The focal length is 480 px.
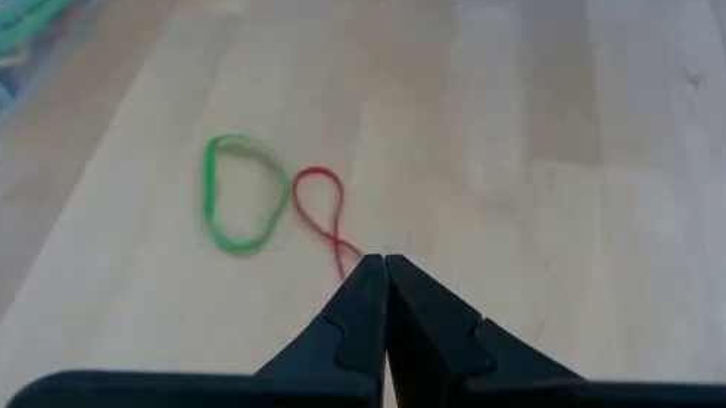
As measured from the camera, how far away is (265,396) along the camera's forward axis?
0.034 m

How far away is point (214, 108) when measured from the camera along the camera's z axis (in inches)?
10.75

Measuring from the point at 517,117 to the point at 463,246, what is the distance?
98 millimetres

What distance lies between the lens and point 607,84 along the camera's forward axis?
31.6 centimetres

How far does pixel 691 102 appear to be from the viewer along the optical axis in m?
0.316

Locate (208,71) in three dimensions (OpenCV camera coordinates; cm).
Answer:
(-9.6, -8.2, 28.6)

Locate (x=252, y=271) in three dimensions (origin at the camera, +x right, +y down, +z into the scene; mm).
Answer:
(-53, 32, 226)

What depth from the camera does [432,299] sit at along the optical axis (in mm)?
83

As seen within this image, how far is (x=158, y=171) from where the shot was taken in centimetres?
24.8

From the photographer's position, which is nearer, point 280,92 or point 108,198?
point 108,198

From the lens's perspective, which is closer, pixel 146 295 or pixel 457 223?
pixel 146 295

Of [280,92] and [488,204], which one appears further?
[280,92]

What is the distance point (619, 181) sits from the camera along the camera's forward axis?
277 millimetres

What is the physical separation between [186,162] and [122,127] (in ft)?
0.150

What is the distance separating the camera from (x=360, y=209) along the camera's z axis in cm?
24.9

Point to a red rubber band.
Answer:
(337, 201)

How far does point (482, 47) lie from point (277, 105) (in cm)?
14.3

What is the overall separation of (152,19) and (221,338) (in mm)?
220
